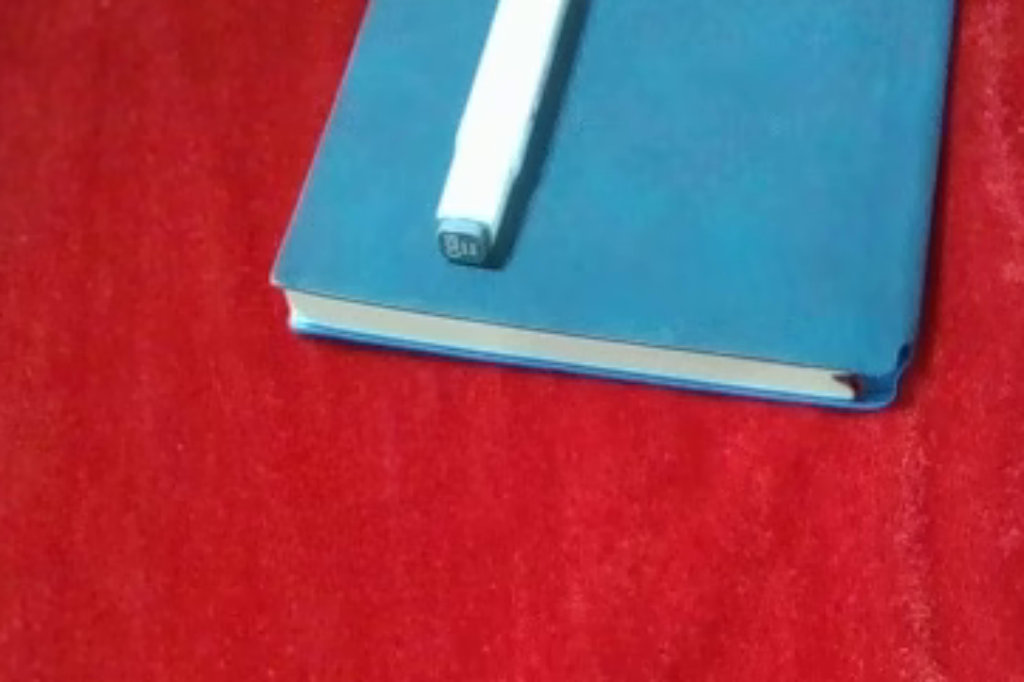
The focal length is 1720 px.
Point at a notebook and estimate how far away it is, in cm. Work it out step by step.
Position in the image: (722, 216)
Endpoints: (342, 75), (938, 139)
Span in pixels = √((938 - 342)² + (139 - 75)²) = 599 px
Physical span ≈ 15.8 cm
Depth = focal length × physical span / span in pixels = 1720 × 15.8 / 599 = 45.4 cm
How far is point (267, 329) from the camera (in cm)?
43.8
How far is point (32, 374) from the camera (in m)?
0.431
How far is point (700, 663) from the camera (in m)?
0.387
